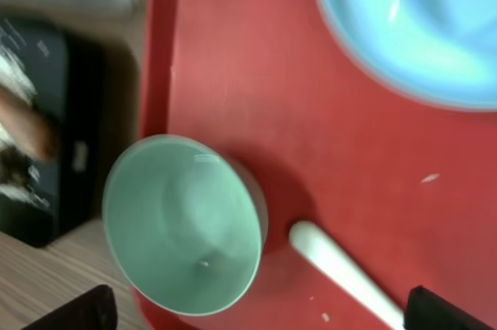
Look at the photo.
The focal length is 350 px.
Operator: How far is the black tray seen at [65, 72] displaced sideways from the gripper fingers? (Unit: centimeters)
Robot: 13.9 cm left
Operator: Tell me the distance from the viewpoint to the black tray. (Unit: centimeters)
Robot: roughly 24.1 cm
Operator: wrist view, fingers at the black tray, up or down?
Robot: up
